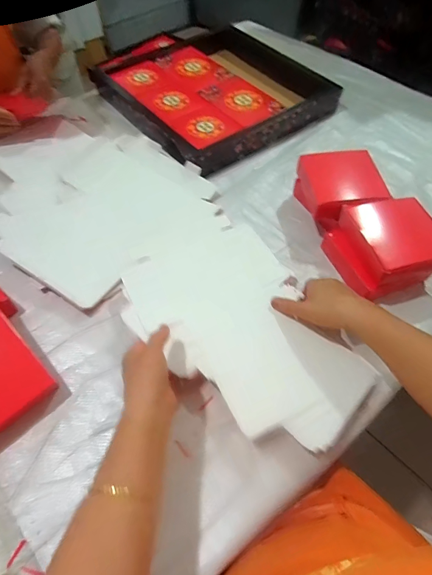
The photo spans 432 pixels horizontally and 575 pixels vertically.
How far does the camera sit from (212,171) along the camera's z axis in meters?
0.720

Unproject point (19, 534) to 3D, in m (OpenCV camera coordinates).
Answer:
(-0.222, 0.280, 0.402)

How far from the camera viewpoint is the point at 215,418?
0.471 m

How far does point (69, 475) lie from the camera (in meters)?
0.434

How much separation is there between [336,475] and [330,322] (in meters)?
0.204

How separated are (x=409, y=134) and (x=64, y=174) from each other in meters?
0.732

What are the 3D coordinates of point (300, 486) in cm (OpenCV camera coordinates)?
(9.9, 23.4, 41.7)

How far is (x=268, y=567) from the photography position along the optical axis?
1.119 ft

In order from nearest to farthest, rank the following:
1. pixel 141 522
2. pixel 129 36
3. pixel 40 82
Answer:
pixel 141 522, pixel 40 82, pixel 129 36

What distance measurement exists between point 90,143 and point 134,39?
7.040 feet

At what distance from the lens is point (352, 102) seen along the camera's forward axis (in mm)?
846

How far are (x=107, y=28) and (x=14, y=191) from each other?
2.288 meters

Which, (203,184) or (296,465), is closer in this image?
(296,465)

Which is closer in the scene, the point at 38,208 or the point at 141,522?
the point at 141,522

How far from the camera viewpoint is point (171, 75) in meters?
0.840

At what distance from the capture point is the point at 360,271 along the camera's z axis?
1.812 feet

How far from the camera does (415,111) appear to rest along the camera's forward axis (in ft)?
2.669

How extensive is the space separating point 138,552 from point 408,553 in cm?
20.7

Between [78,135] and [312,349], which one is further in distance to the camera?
[78,135]

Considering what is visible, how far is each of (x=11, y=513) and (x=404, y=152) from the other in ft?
3.000

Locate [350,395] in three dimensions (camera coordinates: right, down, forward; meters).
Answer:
(0.175, 0.141, 0.462)

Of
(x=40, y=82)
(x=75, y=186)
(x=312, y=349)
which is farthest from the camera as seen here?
(x=40, y=82)

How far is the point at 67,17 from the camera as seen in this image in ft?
5.901
